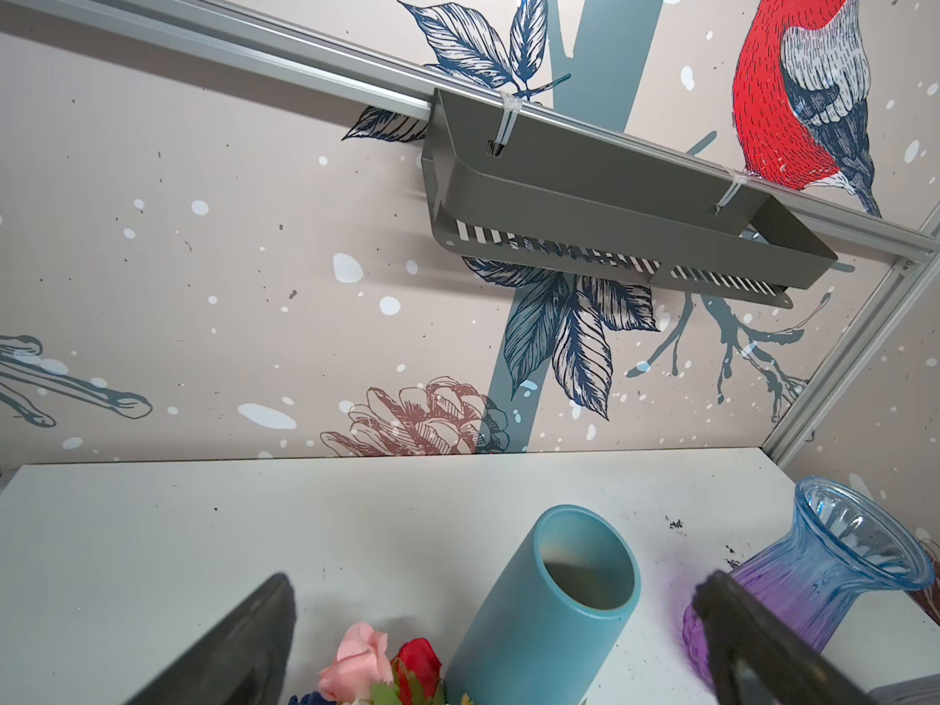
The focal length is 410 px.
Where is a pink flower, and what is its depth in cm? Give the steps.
Position in the image: (361, 668)
Edge pixels: (337, 654), (381, 682)
Span in pixels = sqrt((381 - 337)^2 + (682 - 654)^2) = 52 px
Physical span: about 3.8 cm
Distance from the camera = focal length * physical span / span in pixels = 410 * 3.8 / 52 = 30.0 cm
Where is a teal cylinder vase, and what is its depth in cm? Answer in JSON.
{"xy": [561, 602], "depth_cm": 22.8}
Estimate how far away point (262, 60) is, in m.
0.30
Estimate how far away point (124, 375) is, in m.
0.43
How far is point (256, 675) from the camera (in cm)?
8.0
